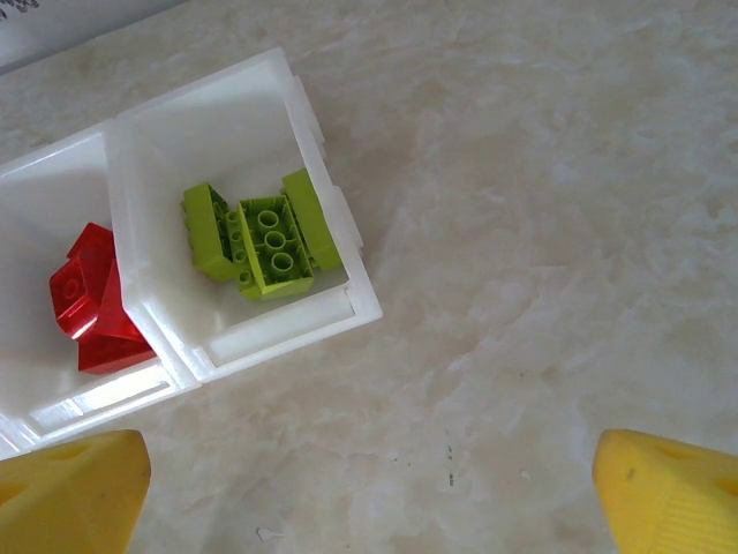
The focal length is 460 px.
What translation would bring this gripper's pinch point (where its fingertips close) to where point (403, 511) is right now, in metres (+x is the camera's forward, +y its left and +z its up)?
(0.163, -0.019, -0.095)

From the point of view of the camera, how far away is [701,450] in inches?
3.12

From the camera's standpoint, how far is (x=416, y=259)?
309 mm

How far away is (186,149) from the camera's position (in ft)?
1.08

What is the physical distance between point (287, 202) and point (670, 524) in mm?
267

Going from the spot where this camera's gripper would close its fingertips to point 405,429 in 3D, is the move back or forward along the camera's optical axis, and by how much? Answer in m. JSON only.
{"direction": "forward", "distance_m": 0.179}

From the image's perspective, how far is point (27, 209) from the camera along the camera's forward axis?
0.33 m

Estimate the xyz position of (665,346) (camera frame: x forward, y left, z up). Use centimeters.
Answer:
(25.9, -17.1, -3.7)

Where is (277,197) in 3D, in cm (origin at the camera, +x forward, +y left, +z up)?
(30.0, 6.1, 5.6)

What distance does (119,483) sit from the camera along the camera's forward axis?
8.4cm

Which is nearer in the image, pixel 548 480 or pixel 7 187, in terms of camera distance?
pixel 548 480

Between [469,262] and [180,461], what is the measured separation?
9.01 inches

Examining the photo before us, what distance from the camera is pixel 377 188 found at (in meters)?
0.33

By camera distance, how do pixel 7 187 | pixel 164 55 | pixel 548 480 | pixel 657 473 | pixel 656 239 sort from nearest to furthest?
pixel 657 473
pixel 548 480
pixel 656 239
pixel 7 187
pixel 164 55

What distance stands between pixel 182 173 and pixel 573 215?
0.924 feet

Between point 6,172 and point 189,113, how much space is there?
5.07 inches

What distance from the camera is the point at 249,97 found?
1.009 ft

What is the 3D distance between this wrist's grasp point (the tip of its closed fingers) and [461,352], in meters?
0.20

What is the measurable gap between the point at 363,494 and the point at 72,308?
219 millimetres

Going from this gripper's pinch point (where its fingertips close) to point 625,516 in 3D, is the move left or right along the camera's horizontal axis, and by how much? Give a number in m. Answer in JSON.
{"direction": "right", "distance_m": 0.048}

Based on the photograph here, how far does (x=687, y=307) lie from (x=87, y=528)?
303 millimetres

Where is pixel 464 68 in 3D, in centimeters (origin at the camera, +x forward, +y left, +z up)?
(35.7, -7.5, 16.9)

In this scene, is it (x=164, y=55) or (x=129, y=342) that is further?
(x=164, y=55)

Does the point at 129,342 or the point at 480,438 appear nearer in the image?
the point at 480,438

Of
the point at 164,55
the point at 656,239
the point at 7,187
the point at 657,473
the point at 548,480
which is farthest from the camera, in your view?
the point at 164,55

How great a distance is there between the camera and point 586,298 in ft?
0.91

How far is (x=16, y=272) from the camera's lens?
31.4 centimetres
